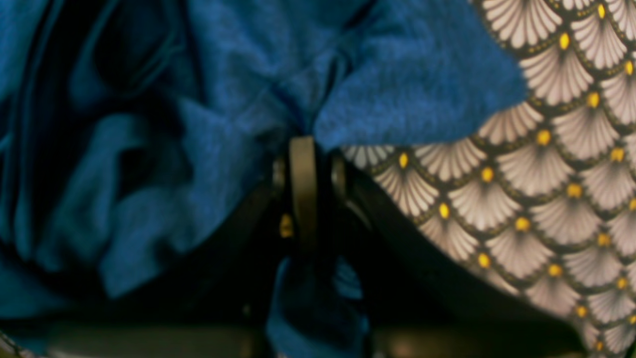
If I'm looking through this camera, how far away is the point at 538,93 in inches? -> 4.5 inches
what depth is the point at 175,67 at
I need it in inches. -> 4.1 inches
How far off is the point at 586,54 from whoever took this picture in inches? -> 4.3 inches
